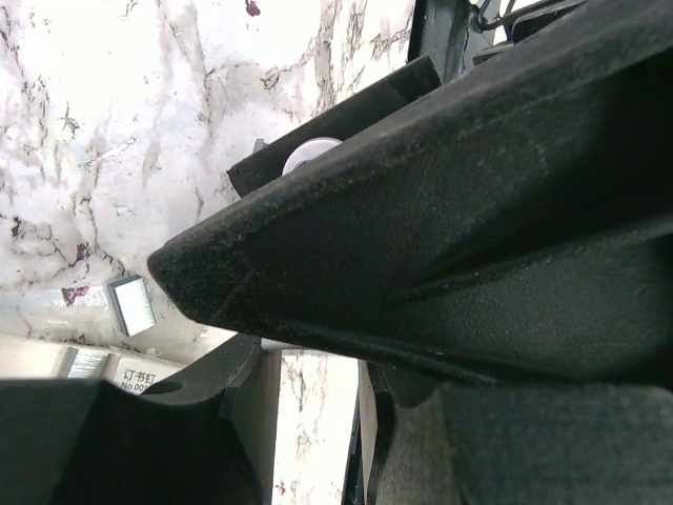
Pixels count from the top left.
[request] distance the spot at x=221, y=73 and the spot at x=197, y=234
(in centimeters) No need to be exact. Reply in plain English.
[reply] About 16 cm apart.
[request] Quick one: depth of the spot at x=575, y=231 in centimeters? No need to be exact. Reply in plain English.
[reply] Somewhere near 6 cm.
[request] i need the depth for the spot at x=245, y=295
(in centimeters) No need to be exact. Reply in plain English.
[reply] Roughly 6 cm.
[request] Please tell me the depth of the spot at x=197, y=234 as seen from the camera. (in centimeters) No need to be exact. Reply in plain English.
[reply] Depth: 6 cm.
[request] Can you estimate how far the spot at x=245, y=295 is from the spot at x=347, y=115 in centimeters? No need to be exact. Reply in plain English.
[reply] roughly 9 cm
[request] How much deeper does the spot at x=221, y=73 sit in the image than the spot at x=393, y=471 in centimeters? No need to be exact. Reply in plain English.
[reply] Something like 13 cm.
